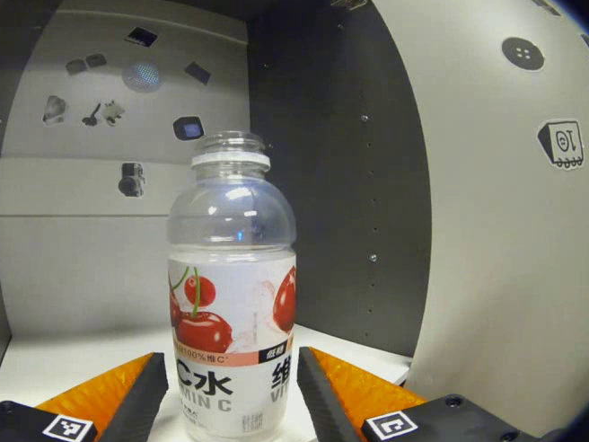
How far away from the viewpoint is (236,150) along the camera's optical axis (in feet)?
0.425

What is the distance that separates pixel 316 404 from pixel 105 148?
0.363 meters

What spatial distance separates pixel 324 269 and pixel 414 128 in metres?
0.204

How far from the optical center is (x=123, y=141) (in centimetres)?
30.6

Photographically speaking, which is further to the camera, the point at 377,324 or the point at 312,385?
the point at 377,324

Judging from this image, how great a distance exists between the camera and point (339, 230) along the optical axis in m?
0.322

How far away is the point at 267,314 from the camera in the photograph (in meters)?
0.114

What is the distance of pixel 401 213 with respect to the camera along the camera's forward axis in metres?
0.267

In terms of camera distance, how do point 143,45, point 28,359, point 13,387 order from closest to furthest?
point 13,387
point 28,359
point 143,45

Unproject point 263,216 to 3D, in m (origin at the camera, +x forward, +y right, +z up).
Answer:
(0.119, -0.013, 0.002)

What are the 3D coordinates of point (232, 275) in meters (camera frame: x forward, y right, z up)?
(0.108, -0.024, -0.024)

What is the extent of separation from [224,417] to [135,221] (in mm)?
284

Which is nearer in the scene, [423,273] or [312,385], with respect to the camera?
[312,385]

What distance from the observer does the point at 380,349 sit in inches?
10.76

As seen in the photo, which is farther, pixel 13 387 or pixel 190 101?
pixel 190 101

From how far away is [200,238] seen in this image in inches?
4.42

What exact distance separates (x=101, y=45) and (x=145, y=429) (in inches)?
19.51

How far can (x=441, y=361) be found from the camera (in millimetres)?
210

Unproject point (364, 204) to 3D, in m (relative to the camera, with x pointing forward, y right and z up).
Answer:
(0.299, 0.076, 0.020)

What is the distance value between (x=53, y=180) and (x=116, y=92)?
0.163 m

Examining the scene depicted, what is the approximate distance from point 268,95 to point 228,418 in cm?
45.6

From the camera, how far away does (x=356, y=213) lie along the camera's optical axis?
307 mm

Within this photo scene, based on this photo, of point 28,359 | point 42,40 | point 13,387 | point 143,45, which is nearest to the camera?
point 13,387
